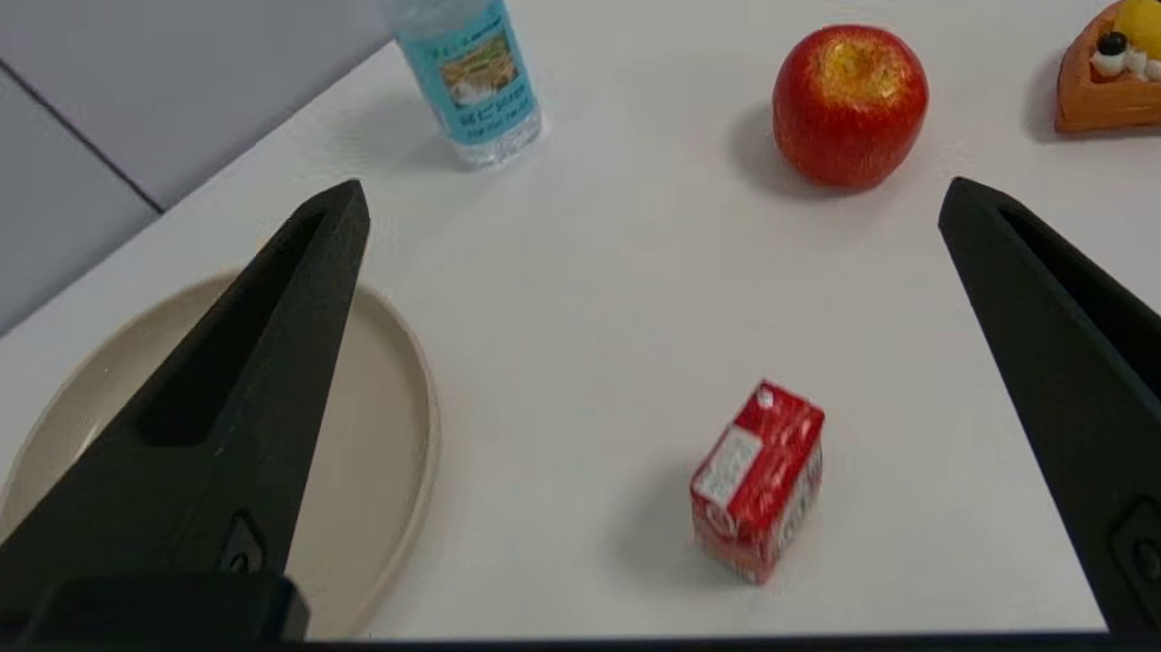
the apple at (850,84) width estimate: 7.4 cm
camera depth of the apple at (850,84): 37.3 cm
